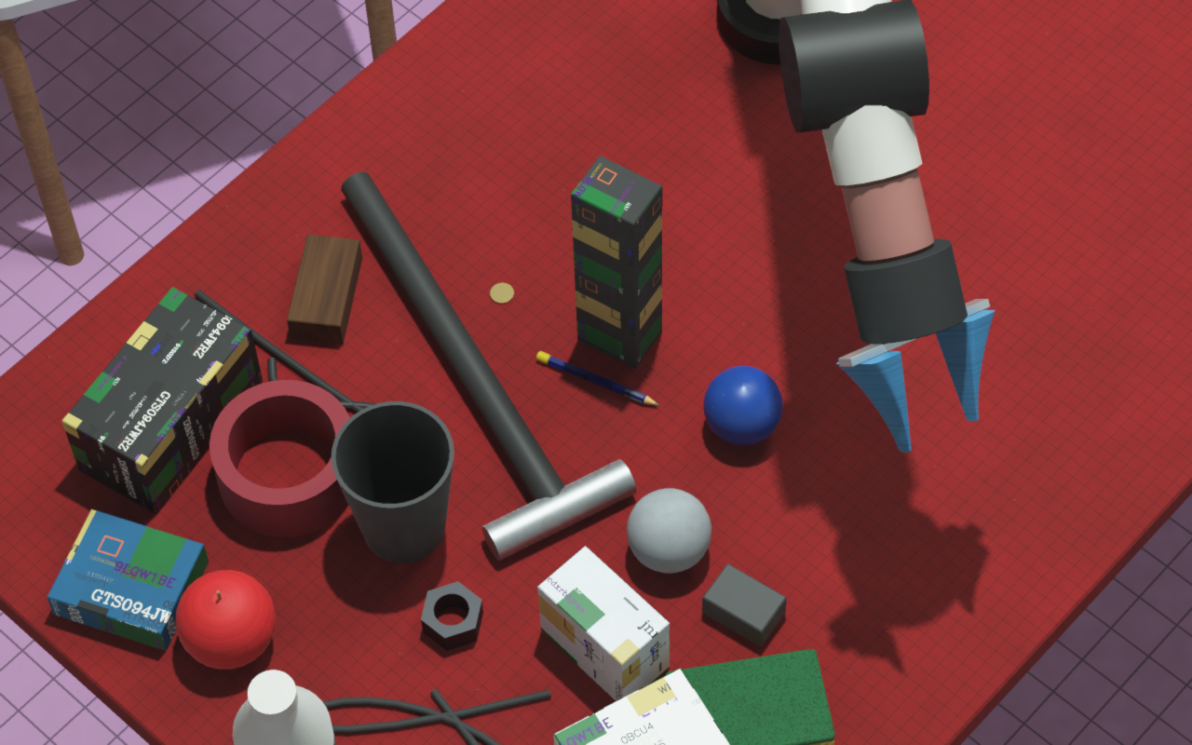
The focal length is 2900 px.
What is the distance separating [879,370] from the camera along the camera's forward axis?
1.820 meters

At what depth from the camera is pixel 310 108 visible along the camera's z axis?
10.863 ft

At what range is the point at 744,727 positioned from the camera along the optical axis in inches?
76.86

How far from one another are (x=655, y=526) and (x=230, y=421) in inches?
12.35

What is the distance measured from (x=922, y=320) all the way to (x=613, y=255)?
0.276 m

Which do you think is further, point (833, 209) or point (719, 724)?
point (833, 209)

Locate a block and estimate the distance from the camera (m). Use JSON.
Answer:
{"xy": [744, 604], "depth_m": 2.000}

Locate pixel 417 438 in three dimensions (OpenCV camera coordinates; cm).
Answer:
(-12.4, 4.6, 202.1)

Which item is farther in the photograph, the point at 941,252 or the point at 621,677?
the point at 621,677

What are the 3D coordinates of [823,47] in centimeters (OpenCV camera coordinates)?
(14.0, -20.0, 179.2)

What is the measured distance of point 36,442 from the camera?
6.912 feet

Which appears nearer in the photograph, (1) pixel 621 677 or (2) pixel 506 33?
(1) pixel 621 677

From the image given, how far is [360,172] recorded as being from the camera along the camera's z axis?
7.207 ft

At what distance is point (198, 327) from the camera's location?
2070 millimetres

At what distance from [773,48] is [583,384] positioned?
32.4 centimetres

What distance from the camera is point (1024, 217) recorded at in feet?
7.196

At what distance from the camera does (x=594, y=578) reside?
1964 mm

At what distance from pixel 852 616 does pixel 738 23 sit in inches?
19.76
